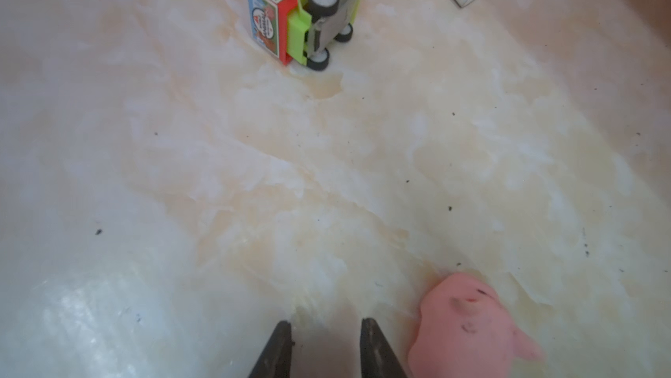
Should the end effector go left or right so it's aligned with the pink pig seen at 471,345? right
